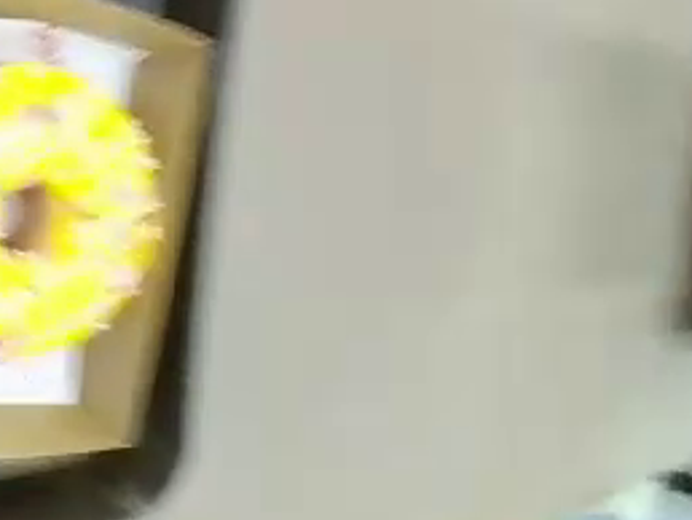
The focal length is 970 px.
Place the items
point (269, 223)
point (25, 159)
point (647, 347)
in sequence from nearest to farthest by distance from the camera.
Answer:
1. point (25, 159)
2. point (269, 223)
3. point (647, 347)

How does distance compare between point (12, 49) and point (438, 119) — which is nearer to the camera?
point (12, 49)

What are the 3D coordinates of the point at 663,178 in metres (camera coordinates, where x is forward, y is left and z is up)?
(0.675, -0.228, 0.061)

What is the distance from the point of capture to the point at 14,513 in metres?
0.33

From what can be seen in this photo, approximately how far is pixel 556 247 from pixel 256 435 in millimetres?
244

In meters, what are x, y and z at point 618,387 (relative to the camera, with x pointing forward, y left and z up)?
(0.689, -0.199, -0.093)

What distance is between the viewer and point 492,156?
0.52 metres

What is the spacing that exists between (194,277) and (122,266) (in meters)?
0.04

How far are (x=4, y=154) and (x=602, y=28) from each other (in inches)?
16.28

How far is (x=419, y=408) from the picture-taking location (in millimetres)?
520

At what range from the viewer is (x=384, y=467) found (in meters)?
0.51

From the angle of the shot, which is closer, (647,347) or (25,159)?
(25,159)

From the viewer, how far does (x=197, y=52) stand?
1.093 feet

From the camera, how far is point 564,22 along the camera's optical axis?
548mm

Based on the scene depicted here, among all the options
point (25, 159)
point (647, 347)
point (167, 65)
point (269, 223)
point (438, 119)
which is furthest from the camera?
point (647, 347)

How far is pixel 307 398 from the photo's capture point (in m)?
0.45

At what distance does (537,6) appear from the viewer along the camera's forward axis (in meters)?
0.53

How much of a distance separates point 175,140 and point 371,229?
0.490 feet

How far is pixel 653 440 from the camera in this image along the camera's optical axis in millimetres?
754

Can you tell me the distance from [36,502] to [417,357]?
0.757ft

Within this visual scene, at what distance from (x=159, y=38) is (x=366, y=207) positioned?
0.16 meters

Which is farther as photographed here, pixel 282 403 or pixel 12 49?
pixel 282 403

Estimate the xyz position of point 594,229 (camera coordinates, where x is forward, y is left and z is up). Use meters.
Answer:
(0.615, -0.160, 0.021)
